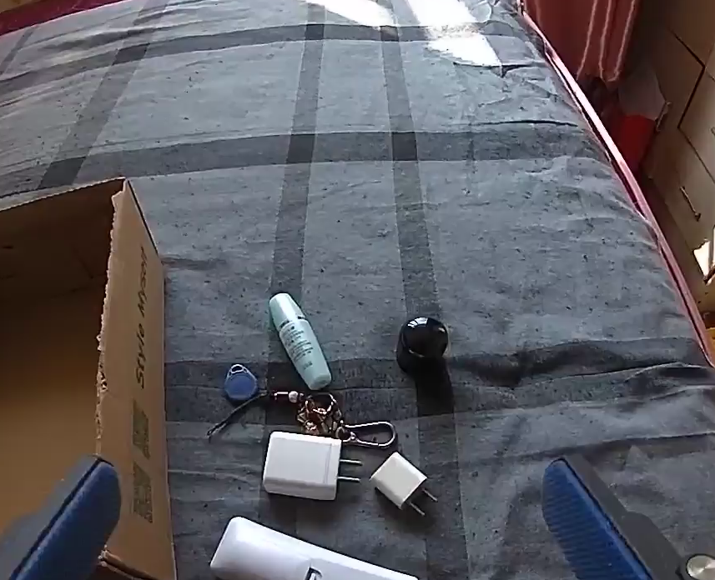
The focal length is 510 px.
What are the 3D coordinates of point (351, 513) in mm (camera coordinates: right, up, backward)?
(-3, -152, -328)

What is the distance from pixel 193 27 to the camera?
2.483 feet

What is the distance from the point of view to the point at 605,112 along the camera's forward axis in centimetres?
128.0

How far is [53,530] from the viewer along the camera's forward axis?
3.00 inches

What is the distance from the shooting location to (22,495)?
0.322 metres

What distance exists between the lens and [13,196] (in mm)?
536

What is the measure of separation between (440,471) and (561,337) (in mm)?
153

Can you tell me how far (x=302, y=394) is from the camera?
0.378m

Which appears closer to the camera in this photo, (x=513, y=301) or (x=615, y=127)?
(x=513, y=301)

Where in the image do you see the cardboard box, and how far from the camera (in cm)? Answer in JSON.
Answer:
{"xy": [141, 334], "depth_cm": 34.6}

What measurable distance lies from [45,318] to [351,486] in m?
0.324

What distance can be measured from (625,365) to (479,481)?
15.8 centimetres

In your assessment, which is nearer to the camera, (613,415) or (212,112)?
(613,415)

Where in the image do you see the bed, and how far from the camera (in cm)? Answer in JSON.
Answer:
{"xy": [512, 234], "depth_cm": 47.8}

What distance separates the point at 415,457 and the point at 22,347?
362 millimetres

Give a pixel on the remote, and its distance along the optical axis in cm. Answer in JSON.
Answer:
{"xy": [316, 577], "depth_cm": 28.8}

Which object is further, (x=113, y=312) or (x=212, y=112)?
(x=212, y=112)

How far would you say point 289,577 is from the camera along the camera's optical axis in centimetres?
28.7

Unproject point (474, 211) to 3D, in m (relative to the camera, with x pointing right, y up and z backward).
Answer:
(0.116, 0.078, -0.498)

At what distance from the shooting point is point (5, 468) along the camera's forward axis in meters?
0.334
